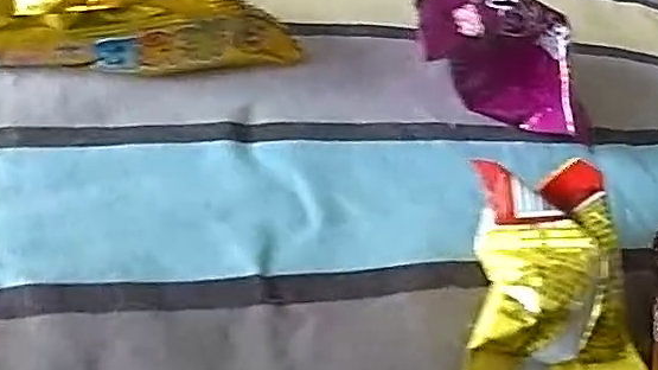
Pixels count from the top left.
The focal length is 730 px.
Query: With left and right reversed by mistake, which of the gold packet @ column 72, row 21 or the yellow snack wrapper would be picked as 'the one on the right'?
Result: the gold packet
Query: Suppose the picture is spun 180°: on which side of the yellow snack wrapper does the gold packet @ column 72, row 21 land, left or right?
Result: right
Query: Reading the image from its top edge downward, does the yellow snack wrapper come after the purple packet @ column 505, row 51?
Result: yes
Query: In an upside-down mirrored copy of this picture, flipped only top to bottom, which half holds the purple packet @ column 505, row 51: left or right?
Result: right
